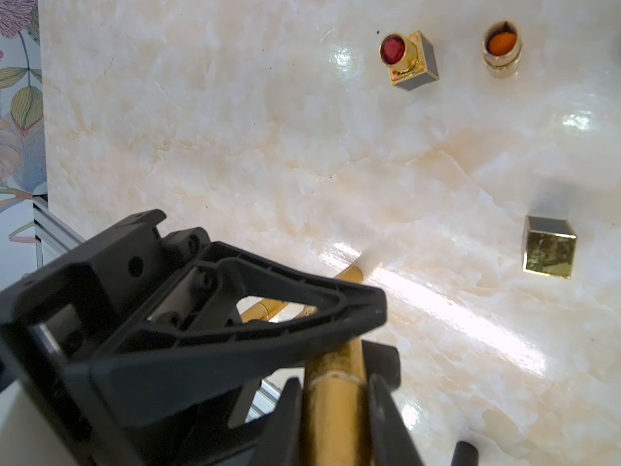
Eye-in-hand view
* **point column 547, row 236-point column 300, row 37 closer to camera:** Point column 547, row 236
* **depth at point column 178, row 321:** 11.3 centimetres
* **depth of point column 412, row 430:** 28.3 centimetres
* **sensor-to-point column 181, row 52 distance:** 33.3 centimetres
